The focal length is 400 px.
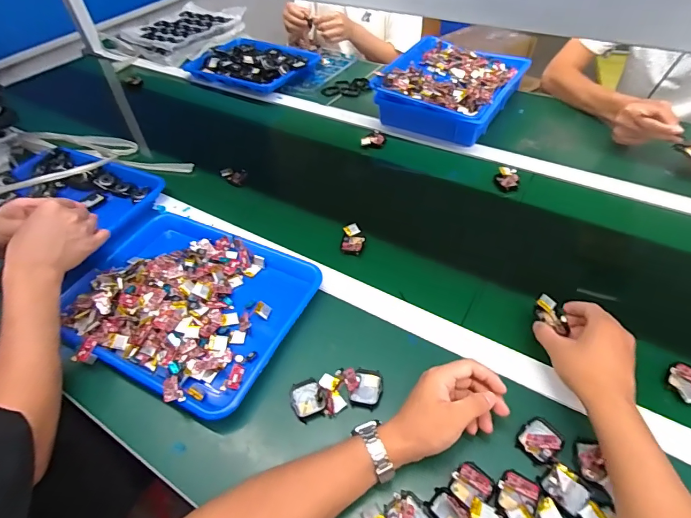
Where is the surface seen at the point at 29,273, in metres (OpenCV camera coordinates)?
(-0.367, 0.016, 0.461)

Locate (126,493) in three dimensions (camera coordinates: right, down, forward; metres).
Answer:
(-0.356, 0.381, 0.646)

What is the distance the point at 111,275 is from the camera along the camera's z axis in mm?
561

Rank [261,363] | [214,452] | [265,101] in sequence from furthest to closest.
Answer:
[265,101] > [261,363] > [214,452]

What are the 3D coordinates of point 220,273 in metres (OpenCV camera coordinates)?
(-0.186, 0.022, 0.588)

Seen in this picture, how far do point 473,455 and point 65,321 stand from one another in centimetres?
54.9

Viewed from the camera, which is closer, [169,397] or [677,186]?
[169,397]

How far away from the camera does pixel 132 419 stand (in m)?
0.48

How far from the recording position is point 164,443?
459 millimetres

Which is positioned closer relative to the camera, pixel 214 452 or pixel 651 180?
pixel 214 452

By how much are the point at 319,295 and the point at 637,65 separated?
2.950 ft

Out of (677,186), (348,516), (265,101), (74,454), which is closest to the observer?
(348,516)

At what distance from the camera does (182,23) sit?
1244 millimetres

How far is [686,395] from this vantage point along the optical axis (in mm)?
447

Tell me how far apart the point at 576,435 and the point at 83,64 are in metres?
1.67

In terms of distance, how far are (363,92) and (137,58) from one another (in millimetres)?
707

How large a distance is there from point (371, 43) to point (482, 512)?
43.82 inches

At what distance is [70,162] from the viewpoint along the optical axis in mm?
779

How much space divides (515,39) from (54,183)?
7.588ft

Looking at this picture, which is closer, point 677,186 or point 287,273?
point 287,273

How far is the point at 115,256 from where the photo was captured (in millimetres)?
613

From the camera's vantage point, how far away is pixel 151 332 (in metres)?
0.51

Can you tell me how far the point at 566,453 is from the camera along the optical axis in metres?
0.42
